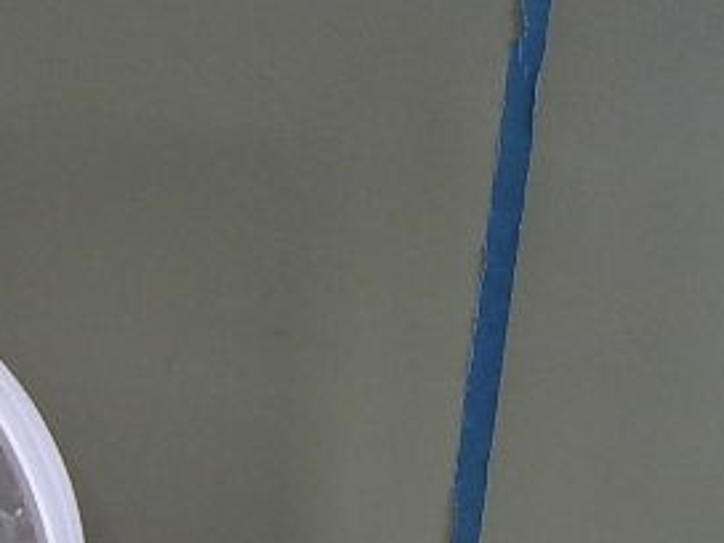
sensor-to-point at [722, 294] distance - 35 cm
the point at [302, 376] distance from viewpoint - 37 cm
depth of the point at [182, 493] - 37 cm
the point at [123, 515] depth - 37 cm
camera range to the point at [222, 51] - 37 cm
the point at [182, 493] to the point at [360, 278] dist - 8 cm
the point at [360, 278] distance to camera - 37 cm
